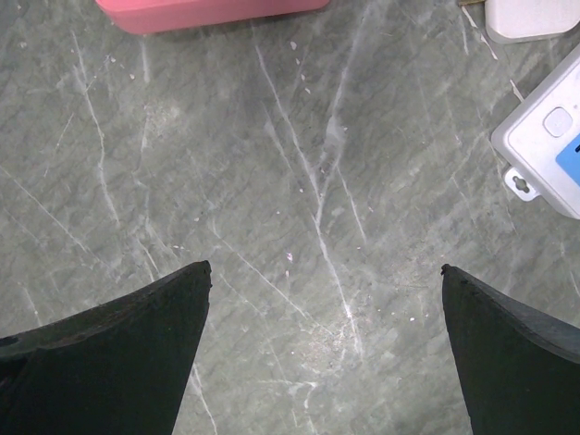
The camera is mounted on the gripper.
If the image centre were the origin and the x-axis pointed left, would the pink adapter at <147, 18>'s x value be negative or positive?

positive

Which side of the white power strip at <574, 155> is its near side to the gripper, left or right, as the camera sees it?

left

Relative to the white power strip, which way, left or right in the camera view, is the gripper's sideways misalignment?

left

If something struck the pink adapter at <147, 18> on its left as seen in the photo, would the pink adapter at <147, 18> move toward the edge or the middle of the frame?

the middle

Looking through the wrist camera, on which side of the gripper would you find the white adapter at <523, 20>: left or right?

right

